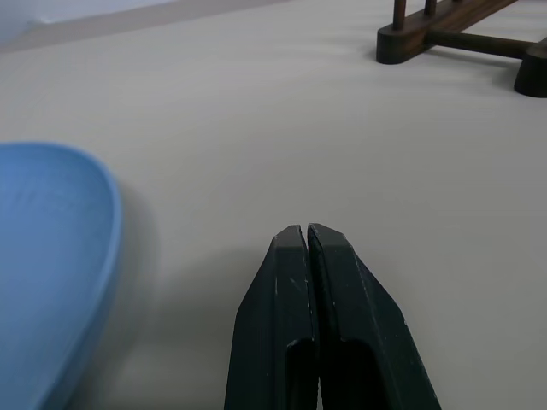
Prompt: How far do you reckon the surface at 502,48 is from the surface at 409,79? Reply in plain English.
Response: It comes to 2 inches.

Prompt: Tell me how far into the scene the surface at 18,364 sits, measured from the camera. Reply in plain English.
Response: About 4 inches.

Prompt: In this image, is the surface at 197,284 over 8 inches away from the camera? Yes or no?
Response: No

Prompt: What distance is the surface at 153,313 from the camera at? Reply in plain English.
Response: 4 inches, roughly.

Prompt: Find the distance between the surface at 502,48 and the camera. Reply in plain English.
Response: Somewhere near 8 inches.

